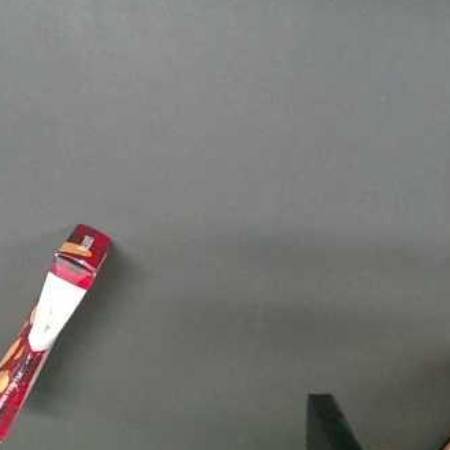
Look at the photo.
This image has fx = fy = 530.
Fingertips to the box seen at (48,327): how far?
34 cm.
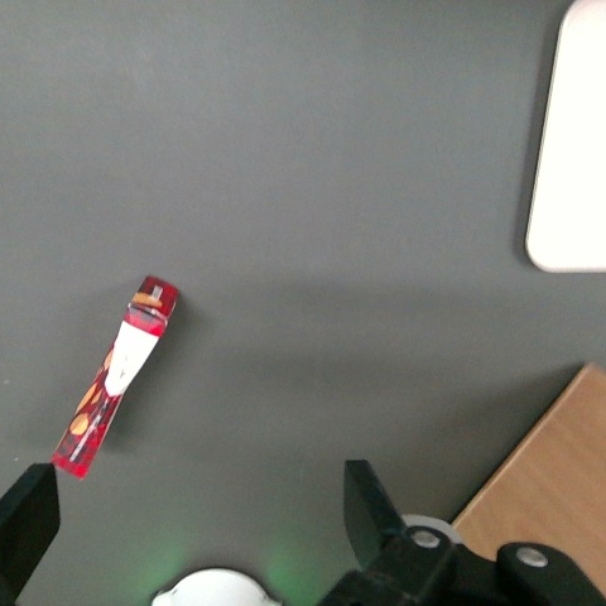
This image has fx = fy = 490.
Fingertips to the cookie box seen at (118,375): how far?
33 cm.
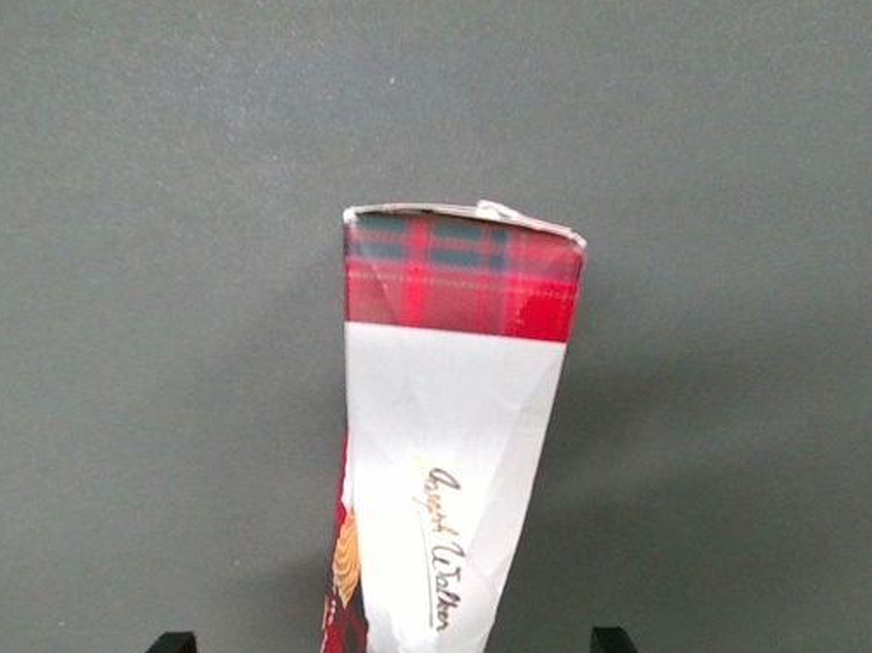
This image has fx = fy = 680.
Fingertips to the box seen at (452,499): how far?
6 cm.
